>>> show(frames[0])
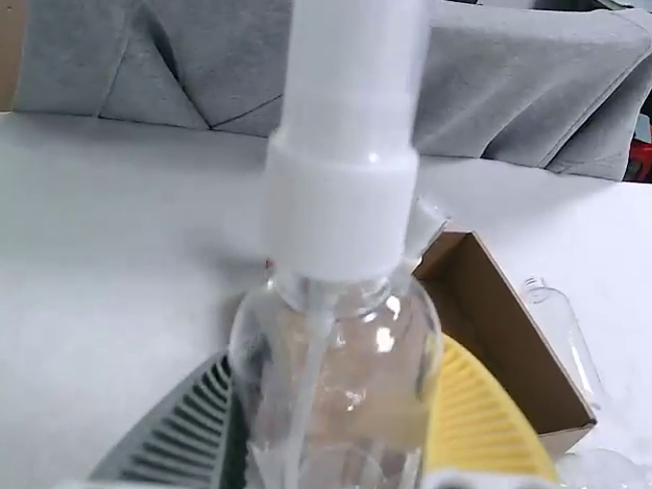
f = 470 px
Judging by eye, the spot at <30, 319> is 29.4 cm from the camera.
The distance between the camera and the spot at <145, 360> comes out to 28.4 cm.
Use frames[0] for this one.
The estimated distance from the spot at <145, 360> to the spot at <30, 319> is 7.9 cm.
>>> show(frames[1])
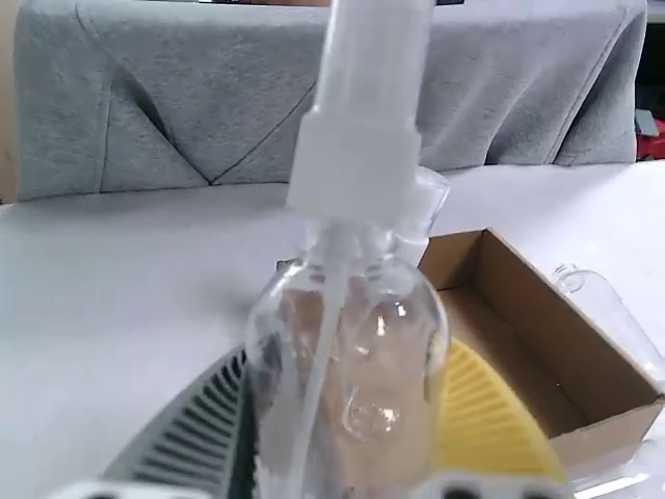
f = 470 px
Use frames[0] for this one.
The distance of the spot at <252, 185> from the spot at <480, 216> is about 19.7 cm.
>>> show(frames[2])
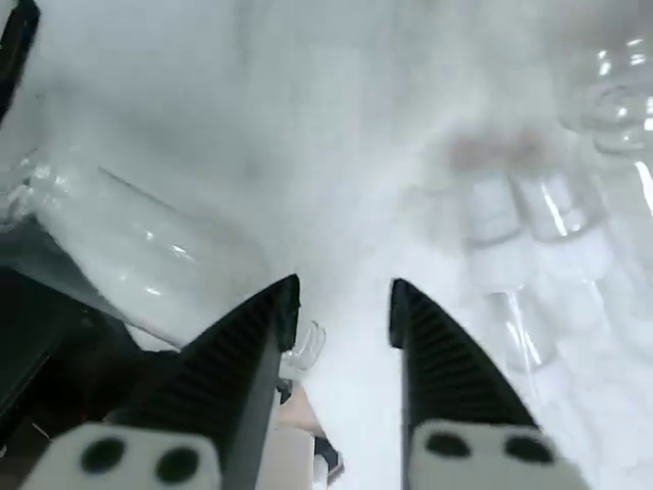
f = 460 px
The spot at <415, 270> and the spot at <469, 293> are 2.5 cm apart.
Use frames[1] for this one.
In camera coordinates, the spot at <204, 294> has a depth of 34.2 cm.
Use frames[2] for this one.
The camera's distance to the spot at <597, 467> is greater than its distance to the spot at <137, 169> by 5.6 cm.
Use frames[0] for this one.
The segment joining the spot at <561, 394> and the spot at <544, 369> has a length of 1.7 cm.
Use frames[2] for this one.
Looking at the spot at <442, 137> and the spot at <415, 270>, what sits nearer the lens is the spot at <442, 137>.
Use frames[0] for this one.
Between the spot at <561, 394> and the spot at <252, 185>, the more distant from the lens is the spot at <252, 185>.
